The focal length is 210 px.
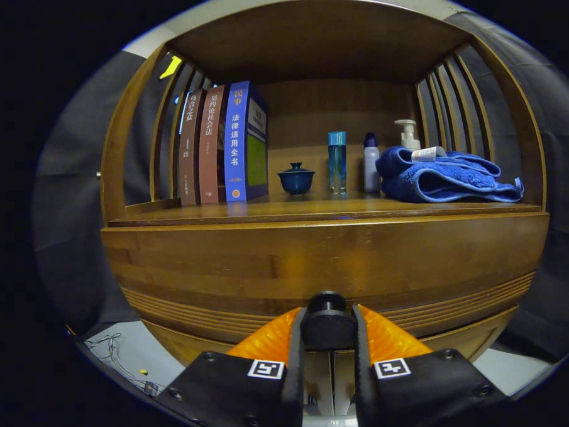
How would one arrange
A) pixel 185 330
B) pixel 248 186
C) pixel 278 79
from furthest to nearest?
1. pixel 278 79
2. pixel 248 186
3. pixel 185 330

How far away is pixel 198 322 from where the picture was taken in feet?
0.543

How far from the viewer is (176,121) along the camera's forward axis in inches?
12.18

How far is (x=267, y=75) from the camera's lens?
1.390 feet

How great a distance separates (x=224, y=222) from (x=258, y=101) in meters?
0.364

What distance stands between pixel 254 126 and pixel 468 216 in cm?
39.3

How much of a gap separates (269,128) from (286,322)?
0.493m

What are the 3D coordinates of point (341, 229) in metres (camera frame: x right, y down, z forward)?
(0.038, 0.012, 0.134)

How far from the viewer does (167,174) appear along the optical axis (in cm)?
32.1

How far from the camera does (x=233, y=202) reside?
0.334 metres

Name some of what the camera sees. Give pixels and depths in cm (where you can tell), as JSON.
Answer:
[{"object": "small white tube", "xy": [429, 154], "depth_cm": 17.6}, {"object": "round dark drawer knob", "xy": [327, 320], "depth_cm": 10.2}, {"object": "tall clear blue bottle", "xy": [337, 161]}]

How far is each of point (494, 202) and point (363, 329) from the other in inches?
8.51

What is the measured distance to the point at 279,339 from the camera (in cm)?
9.5

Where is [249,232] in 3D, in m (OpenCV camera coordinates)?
(-0.025, 0.015, 0.142)

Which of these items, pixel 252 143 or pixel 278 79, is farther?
pixel 278 79

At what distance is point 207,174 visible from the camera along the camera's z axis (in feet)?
1.139

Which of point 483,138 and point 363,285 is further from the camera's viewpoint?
point 483,138

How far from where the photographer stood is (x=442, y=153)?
0.184 meters
